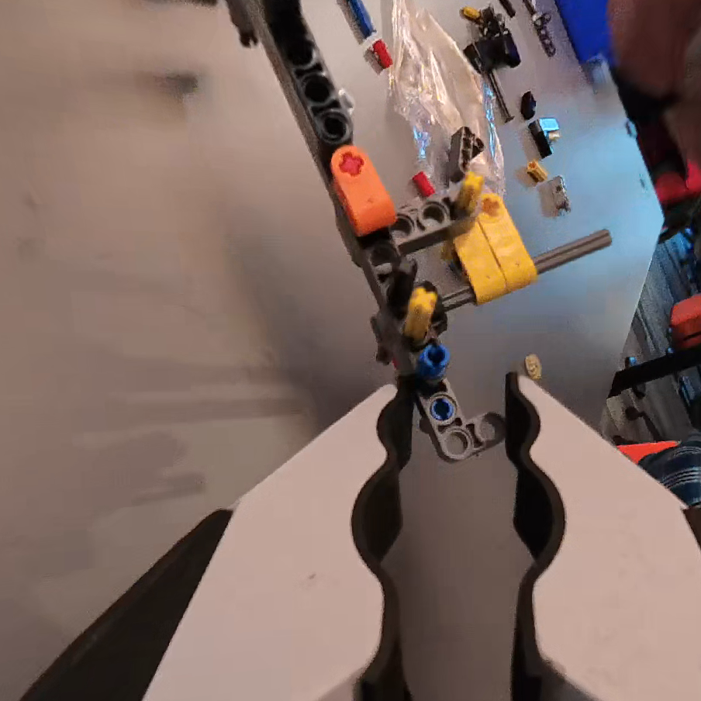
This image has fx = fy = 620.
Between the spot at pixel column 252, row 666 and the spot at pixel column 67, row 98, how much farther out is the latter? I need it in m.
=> Approx. 0.089 m
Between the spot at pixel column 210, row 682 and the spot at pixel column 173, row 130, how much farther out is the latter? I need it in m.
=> Approx. 0.111 m
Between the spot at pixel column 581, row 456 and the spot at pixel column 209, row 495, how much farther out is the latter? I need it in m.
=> Approx. 0.042 m
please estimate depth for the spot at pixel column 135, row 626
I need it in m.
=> Approx. 0.077 m
